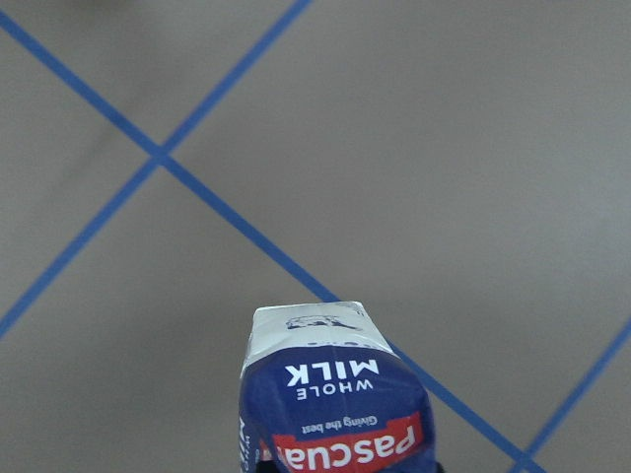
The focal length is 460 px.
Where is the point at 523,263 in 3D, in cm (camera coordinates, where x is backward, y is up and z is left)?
(-38.6, -2.1, -17.4)

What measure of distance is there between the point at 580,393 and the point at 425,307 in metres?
0.155

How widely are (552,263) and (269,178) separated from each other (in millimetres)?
248

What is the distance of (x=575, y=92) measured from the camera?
15.44 inches

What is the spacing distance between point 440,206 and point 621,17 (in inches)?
9.24

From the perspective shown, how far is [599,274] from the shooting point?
39.2cm

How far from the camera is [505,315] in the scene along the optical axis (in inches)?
15.12

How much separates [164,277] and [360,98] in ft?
0.702

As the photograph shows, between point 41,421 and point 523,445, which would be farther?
point 523,445

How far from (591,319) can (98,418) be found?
0.411 m

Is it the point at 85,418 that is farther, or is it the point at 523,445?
the point at 523,445

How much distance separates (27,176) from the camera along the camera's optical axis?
1.155 feet

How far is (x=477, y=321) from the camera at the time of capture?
0.382 metres

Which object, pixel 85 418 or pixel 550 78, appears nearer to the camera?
pixel 85 418

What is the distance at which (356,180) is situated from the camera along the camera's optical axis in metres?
0.375

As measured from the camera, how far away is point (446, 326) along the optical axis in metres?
0.380

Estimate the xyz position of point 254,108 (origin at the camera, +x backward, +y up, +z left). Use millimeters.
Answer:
(-369, 105, 49)

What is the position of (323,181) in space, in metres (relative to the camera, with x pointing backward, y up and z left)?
(-0.373, 0.047, -0.006)

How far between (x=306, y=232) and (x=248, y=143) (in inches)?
3.33

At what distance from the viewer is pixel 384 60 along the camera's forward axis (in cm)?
37.8

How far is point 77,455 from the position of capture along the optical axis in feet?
1.157
